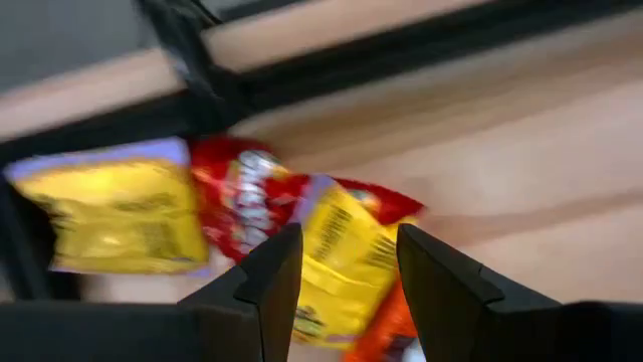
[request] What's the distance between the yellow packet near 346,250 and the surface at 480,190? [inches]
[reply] 3.2
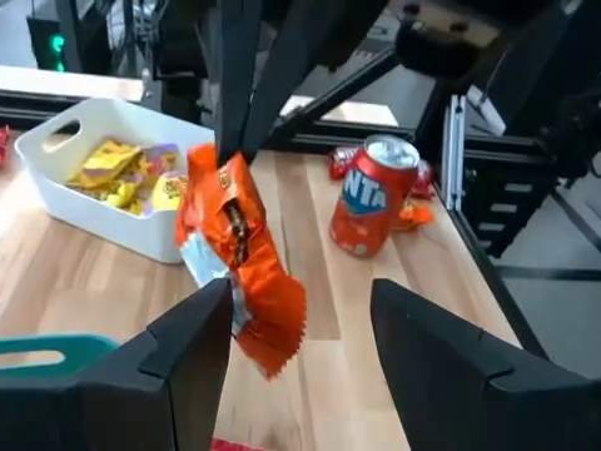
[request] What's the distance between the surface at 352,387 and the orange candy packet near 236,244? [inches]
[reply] 10.9
